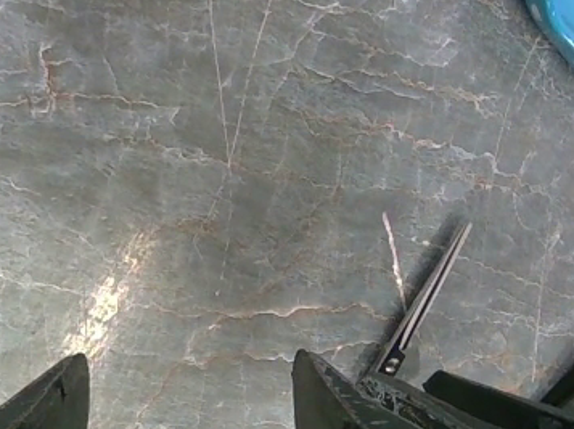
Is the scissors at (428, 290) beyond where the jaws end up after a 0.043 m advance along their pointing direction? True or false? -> True
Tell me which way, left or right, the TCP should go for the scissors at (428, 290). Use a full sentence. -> For alignment with the scissors at (428, 290), the direction of travel is right.
